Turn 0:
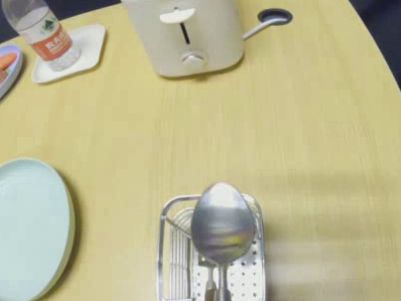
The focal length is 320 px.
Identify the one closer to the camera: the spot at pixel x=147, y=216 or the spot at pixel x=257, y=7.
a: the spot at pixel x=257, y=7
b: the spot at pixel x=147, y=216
b: the spot at pixel x=147, y=216
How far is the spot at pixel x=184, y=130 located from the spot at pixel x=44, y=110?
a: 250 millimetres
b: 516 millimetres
a: 250 millimetres
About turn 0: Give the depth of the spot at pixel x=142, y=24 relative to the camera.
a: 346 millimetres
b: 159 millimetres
a: 346 millimetres
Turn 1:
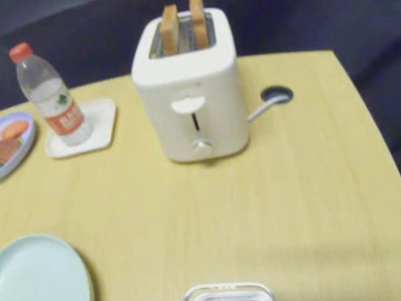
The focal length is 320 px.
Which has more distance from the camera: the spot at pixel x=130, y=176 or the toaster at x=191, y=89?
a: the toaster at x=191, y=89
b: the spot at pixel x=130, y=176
b: the spot at pixel x=130, y=176
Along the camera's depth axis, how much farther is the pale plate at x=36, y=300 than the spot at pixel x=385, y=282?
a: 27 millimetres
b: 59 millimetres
b: 59 millimetres
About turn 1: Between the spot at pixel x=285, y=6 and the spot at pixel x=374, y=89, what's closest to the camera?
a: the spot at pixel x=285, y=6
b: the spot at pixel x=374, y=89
a: the spot at pixel x=285, y=6
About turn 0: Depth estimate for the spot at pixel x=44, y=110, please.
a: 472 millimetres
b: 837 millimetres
a: 472 millimetres
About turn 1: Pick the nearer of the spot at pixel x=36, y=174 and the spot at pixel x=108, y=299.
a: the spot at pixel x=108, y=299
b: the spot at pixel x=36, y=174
a: the spot at pixel x=108, y=299
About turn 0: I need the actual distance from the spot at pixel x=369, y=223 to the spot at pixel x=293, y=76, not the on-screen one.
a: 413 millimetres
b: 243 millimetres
b: 243 millimetres
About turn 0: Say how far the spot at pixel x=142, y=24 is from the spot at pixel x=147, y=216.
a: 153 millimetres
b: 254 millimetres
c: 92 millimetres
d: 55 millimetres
b: 254 millimetres
